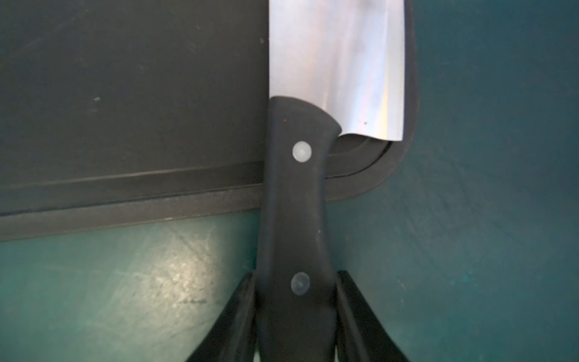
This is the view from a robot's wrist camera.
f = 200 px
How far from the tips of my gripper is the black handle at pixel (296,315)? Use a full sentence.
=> The black handle at pixel (296,315) is located 18 mm from the end effector's fingertips.
